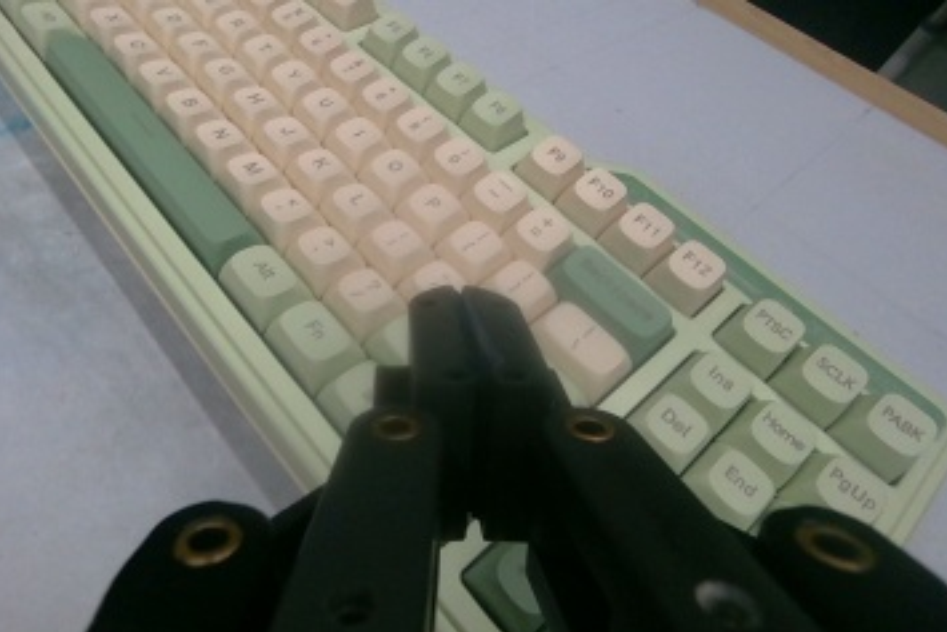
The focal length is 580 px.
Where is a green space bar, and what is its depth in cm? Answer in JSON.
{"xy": [193, 201], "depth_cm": 16.9}
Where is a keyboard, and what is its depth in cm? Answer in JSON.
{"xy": [318, 174], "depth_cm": 18.0}
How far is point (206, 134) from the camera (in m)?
0.183
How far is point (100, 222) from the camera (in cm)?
19.5
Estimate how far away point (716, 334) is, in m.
0.170
